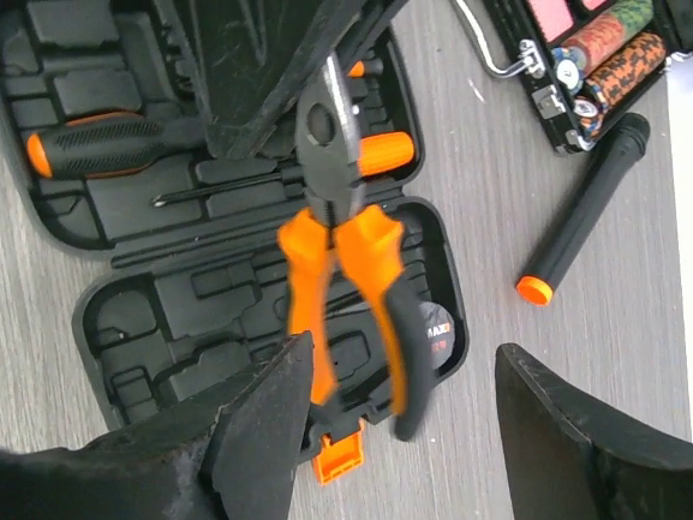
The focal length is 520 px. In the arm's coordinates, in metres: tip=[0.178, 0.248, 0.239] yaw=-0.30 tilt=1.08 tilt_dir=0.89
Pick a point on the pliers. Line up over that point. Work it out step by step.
Pliers: pixel (347, 231)
Where the gripper would land: (216, 336)
Offset right in the picture ≈ -0.009 m (measured in the arm's xy plane; from this camera angle, the point appears right of the landing spot)
Offset up in the picture ≈ 0.036 m
Picture right, in the arm's axes = (cos(yaw), sin(yaw)) = (cos(-0.30), sin(-0.30)) = (0.955, -0.296)
Picture up, in the arm's axes = (-sin(yaw), cos(yaw)) = (0.296, 0.955)
Move = offset right · picture right + offset up · picture up = -0.009 · (0.955, -0.296) + 0.036 · (0.296, 0.955) = (0.002, 0.037) m
Goal = tip + move = (0.178, 0.248) + (0.002, 0.037) = (0.180, 0.285) m
Length of the move = √(0.002² + 0.037²) = 0.037 m
Lined up already (within 0.02 m)? 0.037 ≥ 0.02, so no
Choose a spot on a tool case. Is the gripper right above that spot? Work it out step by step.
Tool case: pixel (181, 317)
Where the gripper would land: (216, 336)
Offset right in the picture ≈ -0.022 m
Offset up in the picture ≈ 0.011 m
Picture right, in the arm's axes = (cos(yaw), sin(yaw)) = (cos(-0.30), sin(-0.30)) = (0.955, -0.296)
Picture up, in the arm's axes = (-sin(yaw), cos(yaw)) = (0.296, 0.955)
Move = offset right · picture right + offset up · picture up = -0.022 · (0.955, -0.296) + 0.011 · (0.296, 0.955) = (-0.018, 0.017) m
Goal = tip + move = (0.178, 0.248) + (-0.018, 0.017) = (0.160, 0.265) m
Length of the move = √((-0.018)² + 0.017²) = 0.025 m
Lined up (within 0.02 m)? 0.025 ≥ 0.02, so no
